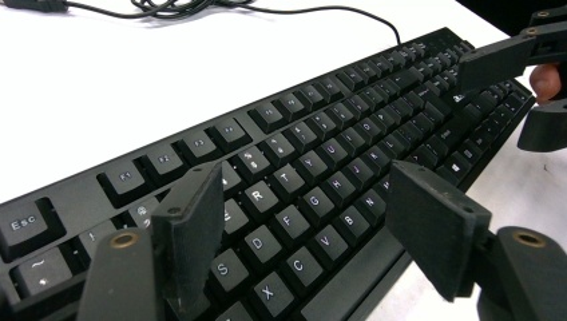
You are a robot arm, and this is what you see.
### Does the letter keys at [286, 178] or the surface at [169, 75] sit farther from the camera?
The surface at [169, 75].

### What is the depth value of the surface at [39, 209]? [inches] A rough figure will do.
4 inches.

### In terms of depth, which comes first from the camera: the surface at [320, 300] or the surface at [222, 163]?
The surface at [320, 300].

